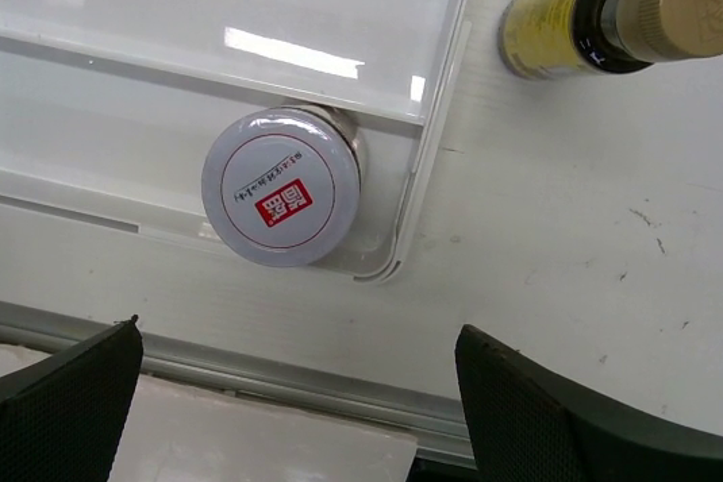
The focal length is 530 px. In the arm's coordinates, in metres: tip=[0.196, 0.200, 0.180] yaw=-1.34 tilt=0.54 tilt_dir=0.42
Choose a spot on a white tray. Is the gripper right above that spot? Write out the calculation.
White tray: pixel (70, 77)
Going straight down, the gripper lands at: (322, 262)
Offset right in the image ~ -0.151 m
Offset up in the image ~ 0.069 m
Image right, in the arm's axes = (cos(yaw), sin(yaw)) = (cos(-1.34), sin(-1.34)) = (0.229, -0.973)
Image up, in the arm's axes = (-sin(yaw), cos(yaw)) = (0.973, 0.229)
Move = offset right * image right + offset up * image up = -0.151 * (0.229, -0.973) + 0.069 * (0.973, 0.229) = (0.033, 0.163) m
Target = tip + move = (0.196, 0.200) + (0.033, 0.163) = (0.229, 0.363) m
Distance to move = sqrt(0.033**2 + 0.163**2) = 0.166 m
Lined up (within 0.02 m)? 0.166 >= 0.02, so no
